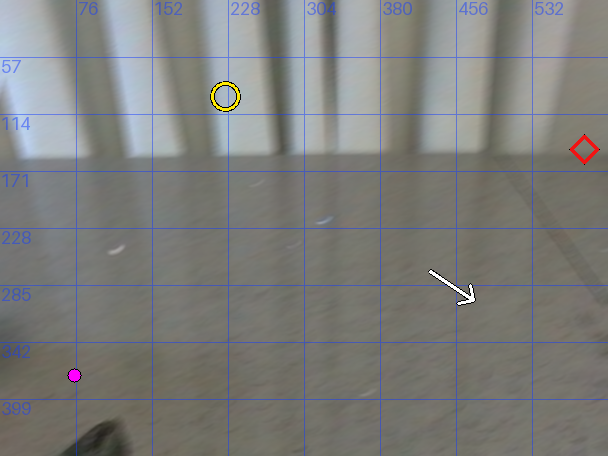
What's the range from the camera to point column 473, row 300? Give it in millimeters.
About 437 millimeters.
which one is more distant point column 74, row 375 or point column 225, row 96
Point column 225, row 96.
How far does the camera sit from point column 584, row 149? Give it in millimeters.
About 749 millimeters.
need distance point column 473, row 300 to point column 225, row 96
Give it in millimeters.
About 399 millimeters.
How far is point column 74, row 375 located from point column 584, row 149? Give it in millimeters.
About 626 millimeters.
